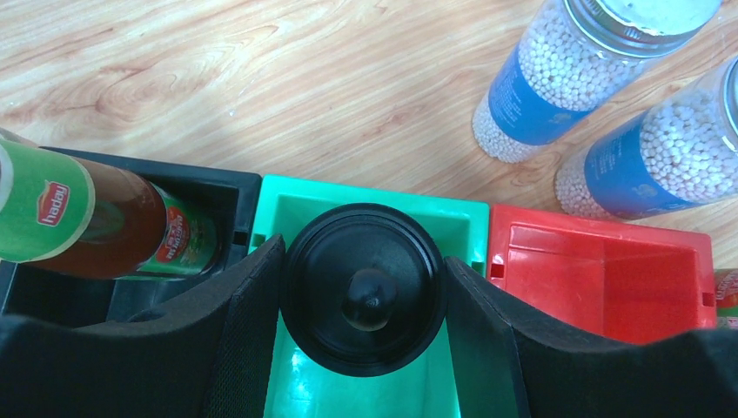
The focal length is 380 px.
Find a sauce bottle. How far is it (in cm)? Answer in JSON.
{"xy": [93, 225], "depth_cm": 14.1}
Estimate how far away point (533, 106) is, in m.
0.207
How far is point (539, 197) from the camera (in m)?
0.282
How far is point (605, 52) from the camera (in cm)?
15.8
